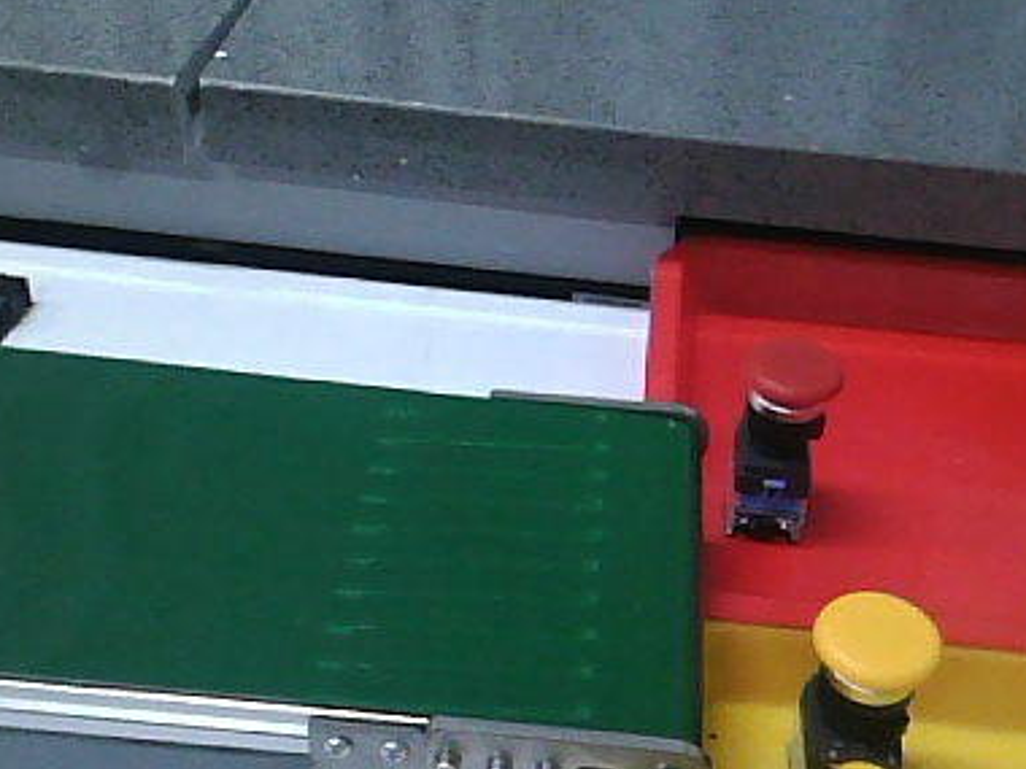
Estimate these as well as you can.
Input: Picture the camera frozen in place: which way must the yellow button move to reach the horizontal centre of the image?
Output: left
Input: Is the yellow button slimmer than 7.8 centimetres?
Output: yes
